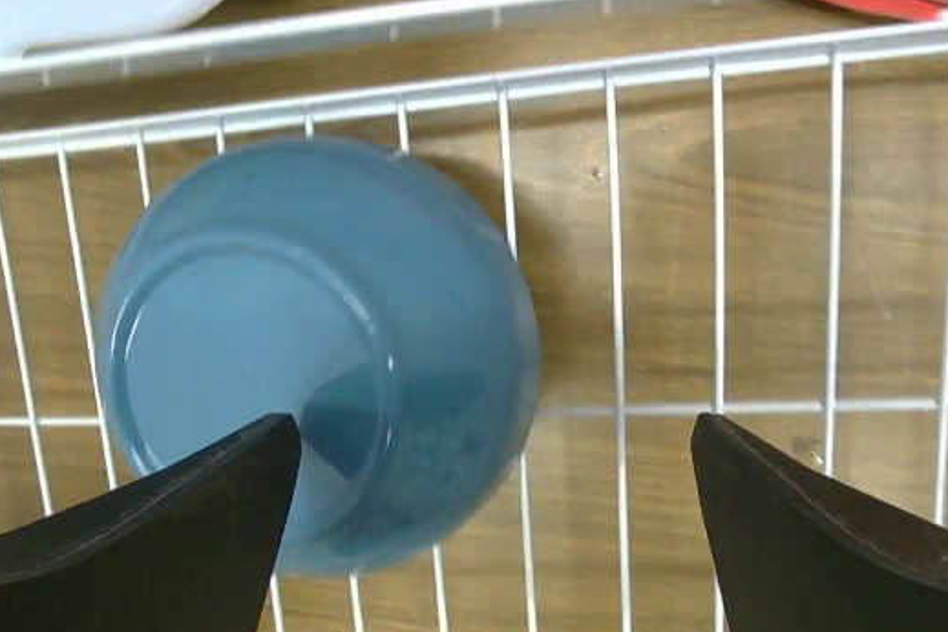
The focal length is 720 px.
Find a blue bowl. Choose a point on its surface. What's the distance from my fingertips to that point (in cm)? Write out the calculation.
Where the fingertips would meet: pixel (492, 433), depth ≈ 14.9 cm
Blue bowl: pixel (318, 280), depth ≈ 14.6 cm
Forward = object depth - fingertip depth = 14.6 - 14.9 = -0.3 cm
Right of the fingertips ≈ -3.6 cm
Down from the fingertips ≈ -3.2 cm
Total distance = √(forward² + right² + down²) = √((-0.3)² + (-3.6)² + (-3.2)²) = 4.8 cm
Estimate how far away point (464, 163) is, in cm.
22.8
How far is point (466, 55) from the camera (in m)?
0.222
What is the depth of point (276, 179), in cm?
15.7
